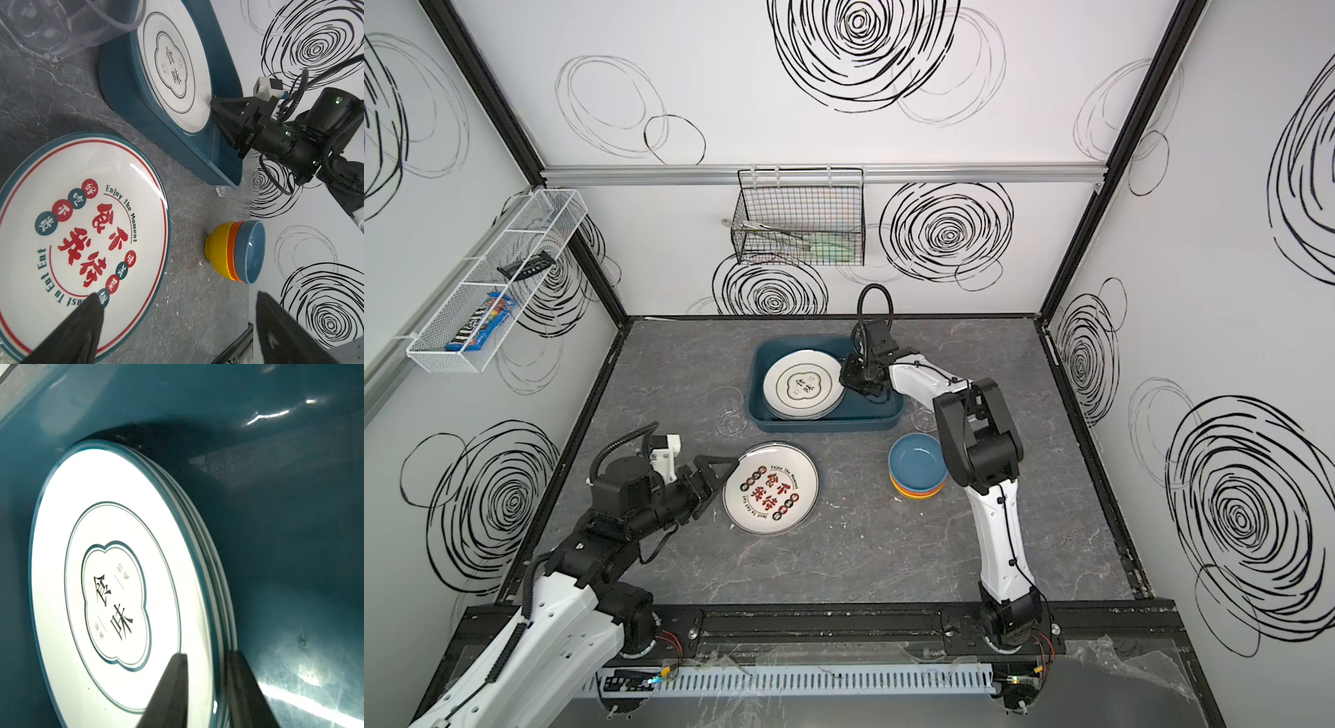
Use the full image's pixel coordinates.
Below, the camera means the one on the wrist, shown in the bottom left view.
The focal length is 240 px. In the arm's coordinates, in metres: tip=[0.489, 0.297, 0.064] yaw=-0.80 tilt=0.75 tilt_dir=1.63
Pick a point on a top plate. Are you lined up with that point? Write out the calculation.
Top plate: at (109, 588)
Spot straight below the gripper: (210, 656)
Error right in the image ≈ -0.095 m
Error up in the image ≈ 0.010 m
Image right, in the arm's axes = (cos(yaw), sin(yaw)) = (cos(-0.80), sin(-0.80)) = (0.697, -0.717)
Image up, in the arm's axes = (-sin(yaw), cos(yaw)) = (0.717, 0.697)
Move = error right × image right + error up × image up = -0.095 × (0.697, -0.717) + 0.010 × (0.717, 0.697) = (-0.059, 0.075) m
Goal = tip + move = (0.489, 0.297) + (-0.059, 0.075) = (0.430, 0.372) m
Length of the move = √((-0.059)² + 0.075²) = 0.095 m
Lined up (within 0.02 m)? 0.095 ≥ 0.02, so no
